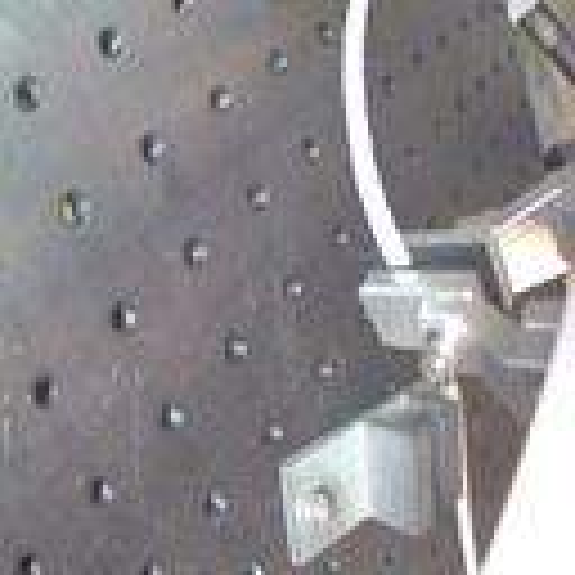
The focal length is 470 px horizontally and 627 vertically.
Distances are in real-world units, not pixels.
I want to know how far point <366, 339> is from point <208, 370>. Answer: 2.5 inches
How far is point <123, 38> from where the picture was taken? Answer: 4.5 inches
What distance is point <208, 370> from the camera at? Answer: 5.1 inches
Can you tell how far point <415, 384> is from the camera? Answer: 7.3 inches
Of the two, point <366, 339> and point <276, 74>, which one is farther back? Answer: Point <366, 339>
